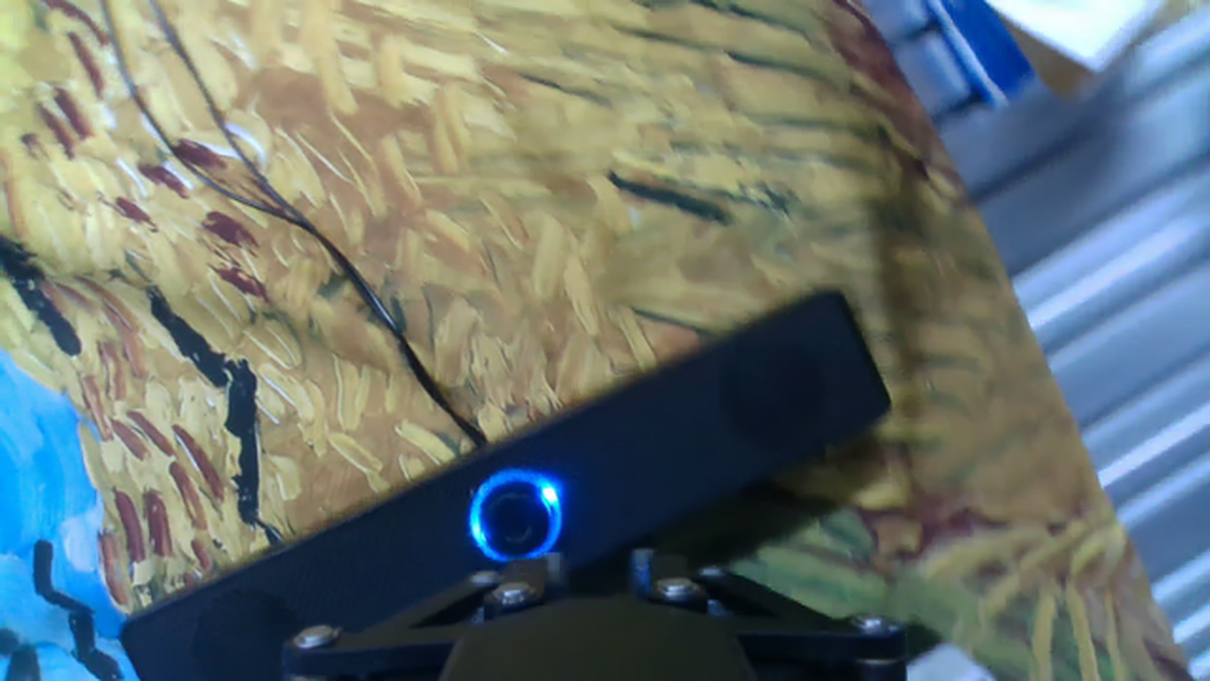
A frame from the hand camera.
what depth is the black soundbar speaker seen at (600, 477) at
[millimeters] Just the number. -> 340
